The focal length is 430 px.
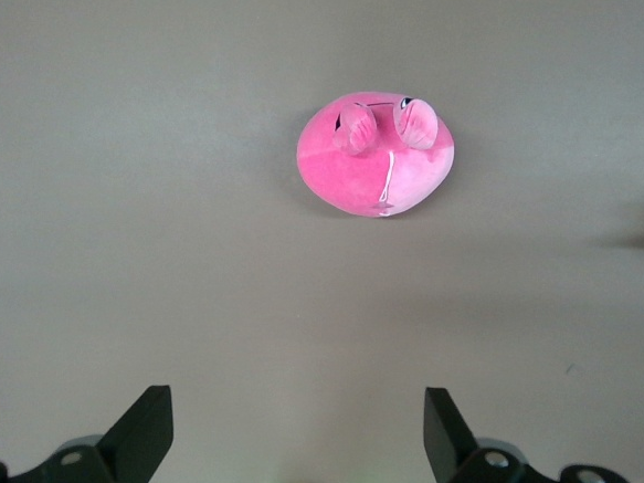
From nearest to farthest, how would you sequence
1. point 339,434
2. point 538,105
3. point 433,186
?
point 433,186, point 538,105, point 339,434

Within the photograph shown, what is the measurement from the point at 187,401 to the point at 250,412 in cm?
10.3

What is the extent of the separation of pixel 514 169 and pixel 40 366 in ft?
2.60

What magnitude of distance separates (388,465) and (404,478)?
3.4 centimetres

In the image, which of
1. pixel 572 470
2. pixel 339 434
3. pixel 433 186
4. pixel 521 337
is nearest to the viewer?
pixel 572 470

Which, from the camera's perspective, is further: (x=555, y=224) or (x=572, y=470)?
(x=555, y=224)

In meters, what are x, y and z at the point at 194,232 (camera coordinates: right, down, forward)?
(-0.189, -0.013, 0.639)

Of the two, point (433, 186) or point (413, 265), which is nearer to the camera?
point (433, 186)

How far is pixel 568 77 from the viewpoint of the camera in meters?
0.57

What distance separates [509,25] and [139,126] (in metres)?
0.53

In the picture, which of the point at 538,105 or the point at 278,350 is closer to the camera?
the point at 538,105

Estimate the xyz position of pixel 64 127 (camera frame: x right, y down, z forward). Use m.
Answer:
(-0.376, -0.166, 0.627)

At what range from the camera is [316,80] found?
59.6 centimetres

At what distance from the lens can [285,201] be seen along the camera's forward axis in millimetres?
623

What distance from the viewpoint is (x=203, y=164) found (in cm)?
62.3

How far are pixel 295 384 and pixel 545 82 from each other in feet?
1.85

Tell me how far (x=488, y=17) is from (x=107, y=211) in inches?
23.75

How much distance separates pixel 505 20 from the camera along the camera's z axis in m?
0.57

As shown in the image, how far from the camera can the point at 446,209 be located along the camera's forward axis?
61.0 centimetres

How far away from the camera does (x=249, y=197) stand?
0.63 m

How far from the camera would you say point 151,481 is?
2.319ft

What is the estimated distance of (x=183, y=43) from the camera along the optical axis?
1.966 ft

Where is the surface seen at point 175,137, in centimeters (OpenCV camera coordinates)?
(-21.2, -14.9, 62.0)
